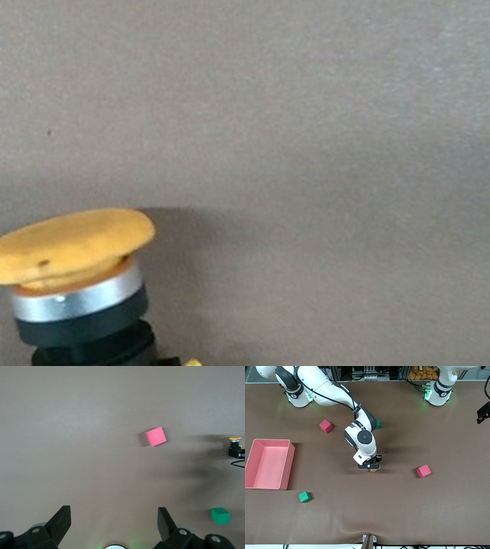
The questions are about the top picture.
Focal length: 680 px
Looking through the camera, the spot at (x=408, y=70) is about 17 cm away.
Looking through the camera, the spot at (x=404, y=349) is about 17 cm away.
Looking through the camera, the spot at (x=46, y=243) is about 13 cm away.
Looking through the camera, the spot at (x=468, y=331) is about 17 cm away.
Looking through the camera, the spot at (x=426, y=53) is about 17 cm away.
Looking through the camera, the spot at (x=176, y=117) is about 17 cm away.
